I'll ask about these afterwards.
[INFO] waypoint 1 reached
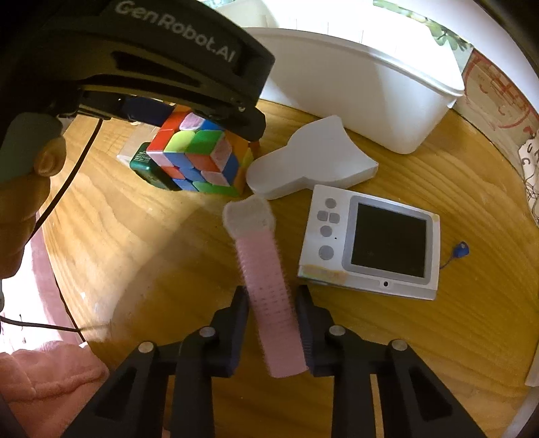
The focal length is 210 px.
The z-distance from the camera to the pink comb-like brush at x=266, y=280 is 11.1cm.
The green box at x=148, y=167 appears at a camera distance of 12.5cm.
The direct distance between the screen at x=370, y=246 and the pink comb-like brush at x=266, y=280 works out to 6.1cm.
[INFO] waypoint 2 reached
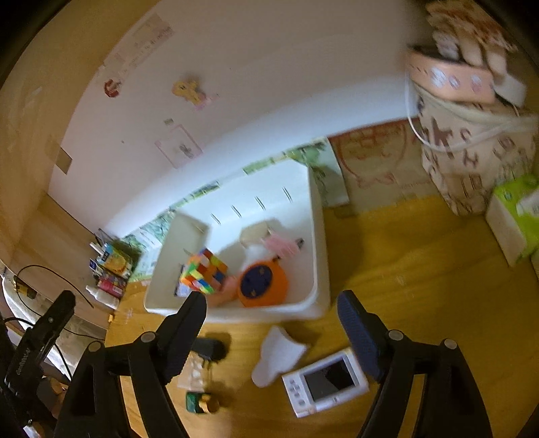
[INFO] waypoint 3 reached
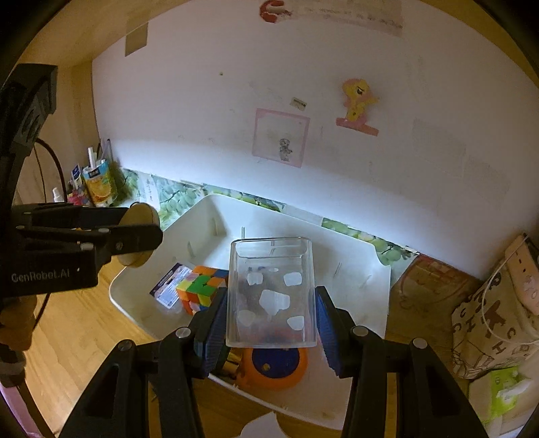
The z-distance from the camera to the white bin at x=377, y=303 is 23.7cm.
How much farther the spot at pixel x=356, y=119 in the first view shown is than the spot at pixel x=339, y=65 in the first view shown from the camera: 4.1cm.
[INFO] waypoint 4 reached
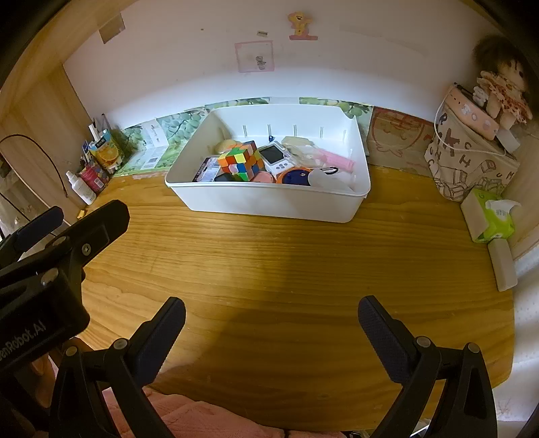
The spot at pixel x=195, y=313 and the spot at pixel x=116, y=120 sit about 59.3cm from each other.
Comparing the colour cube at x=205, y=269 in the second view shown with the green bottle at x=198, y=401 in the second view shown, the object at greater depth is the colour cube.
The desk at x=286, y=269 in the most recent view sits 29.8cm from the camera.
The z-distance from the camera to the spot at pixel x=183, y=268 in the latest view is 31.6cm.
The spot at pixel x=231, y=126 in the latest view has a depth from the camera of 43.7cm.
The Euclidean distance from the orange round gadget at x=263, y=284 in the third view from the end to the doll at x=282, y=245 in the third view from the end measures 7.2cm.
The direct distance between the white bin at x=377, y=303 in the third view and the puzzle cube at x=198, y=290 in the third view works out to 22.4cm.
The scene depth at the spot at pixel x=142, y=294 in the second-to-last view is 24.3cm.
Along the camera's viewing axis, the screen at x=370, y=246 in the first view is 10.6cm out.
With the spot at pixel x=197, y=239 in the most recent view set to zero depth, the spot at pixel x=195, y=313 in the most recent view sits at -6.1cm.
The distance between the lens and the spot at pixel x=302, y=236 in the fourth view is 32.1cm.
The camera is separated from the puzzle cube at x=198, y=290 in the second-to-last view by 23.0cm.
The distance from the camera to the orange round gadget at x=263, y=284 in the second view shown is 28.2cm.
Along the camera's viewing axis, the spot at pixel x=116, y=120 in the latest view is 41.1cm out.
